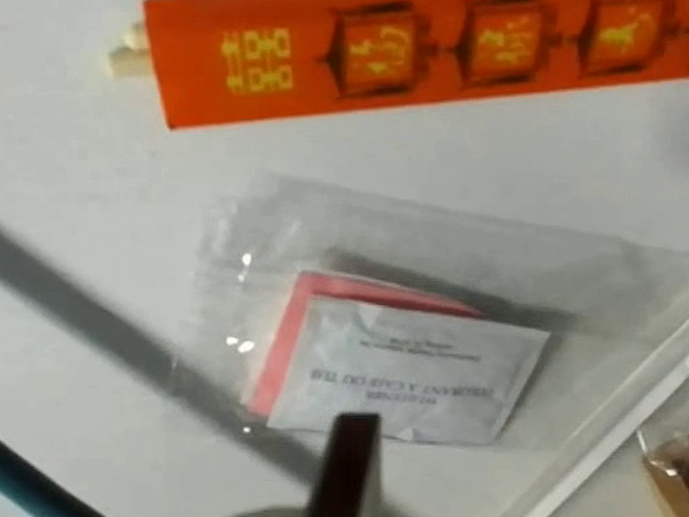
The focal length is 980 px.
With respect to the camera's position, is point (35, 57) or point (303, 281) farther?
point (303, 281)

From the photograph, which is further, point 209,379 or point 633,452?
point 633,452

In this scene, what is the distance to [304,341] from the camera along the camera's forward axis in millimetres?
243

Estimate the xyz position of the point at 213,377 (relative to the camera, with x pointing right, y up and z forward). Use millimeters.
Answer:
(-32, -30, 248)

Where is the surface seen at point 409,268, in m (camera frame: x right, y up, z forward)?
(0.016, -0.003, 0.241)

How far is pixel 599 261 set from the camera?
24.9 cm

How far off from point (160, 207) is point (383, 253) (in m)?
0.05

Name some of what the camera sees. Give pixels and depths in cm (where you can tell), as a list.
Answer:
- orange chopstick sleeve (624, 27): 21.2 cm
- clear packet (397, 361)

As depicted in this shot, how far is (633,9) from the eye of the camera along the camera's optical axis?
0.21 m

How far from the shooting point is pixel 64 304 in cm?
23.2

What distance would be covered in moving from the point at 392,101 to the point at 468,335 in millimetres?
64

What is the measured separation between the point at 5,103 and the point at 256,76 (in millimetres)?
50

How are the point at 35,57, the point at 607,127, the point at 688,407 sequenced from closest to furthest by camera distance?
the point at 35,57
the point at 607,127
the point at 688,407

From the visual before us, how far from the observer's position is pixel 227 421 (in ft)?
0.84

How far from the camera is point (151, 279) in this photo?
0.761ft

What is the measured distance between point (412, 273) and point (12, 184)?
92 mm

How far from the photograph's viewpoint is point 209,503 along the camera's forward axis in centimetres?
26.9

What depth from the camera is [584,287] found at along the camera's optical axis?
0.25 m
